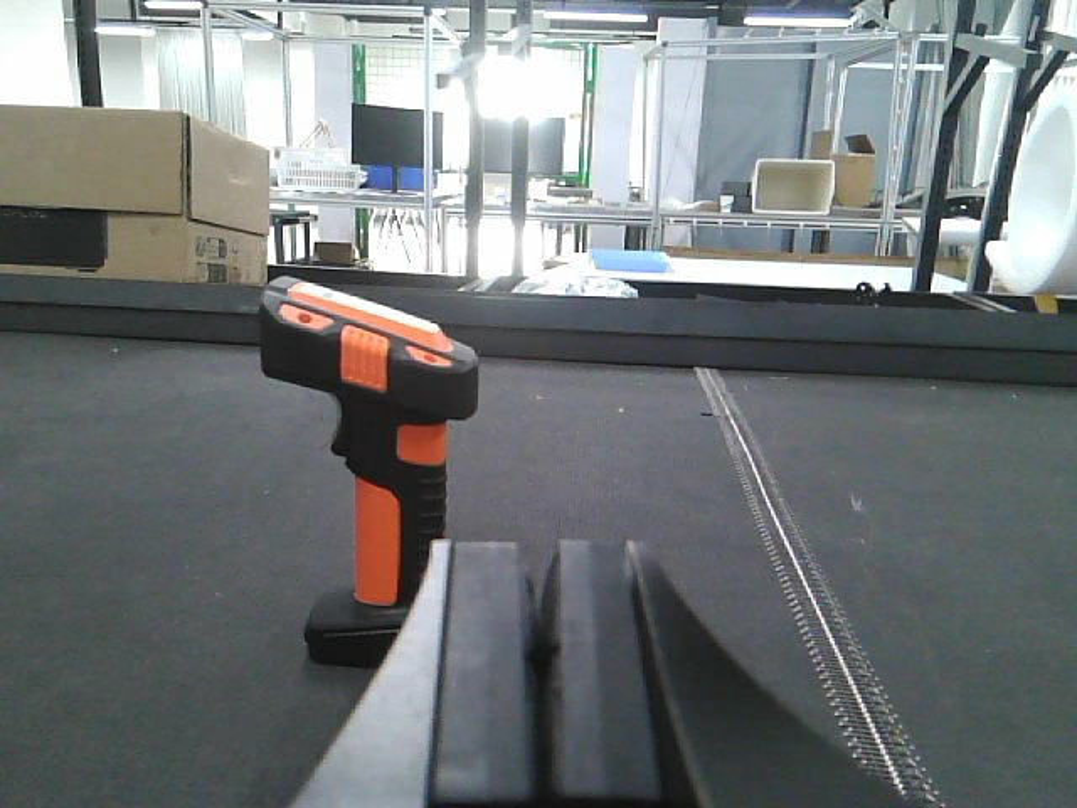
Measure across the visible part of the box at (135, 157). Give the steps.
Physical size: about 13.0 cm
Edges: (129, 212), (141, 110)
Size in pixels = sqrt((141 - 129)^2 + (212 - 110)^2) = 103 px
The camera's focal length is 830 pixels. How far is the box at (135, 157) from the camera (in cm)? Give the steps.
Distance from the camera = focal length * physical size / size in pixels = 830 * 13.0 / 103 = 104.8 cm
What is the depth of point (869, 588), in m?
0.511
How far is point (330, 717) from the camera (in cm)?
38.0
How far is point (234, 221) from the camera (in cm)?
123.5
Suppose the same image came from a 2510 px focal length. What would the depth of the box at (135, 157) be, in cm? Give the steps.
Distance from the camera = focal length * physical size / size in pixels = 2510 * 13.0 / 103 = 316.8 cm
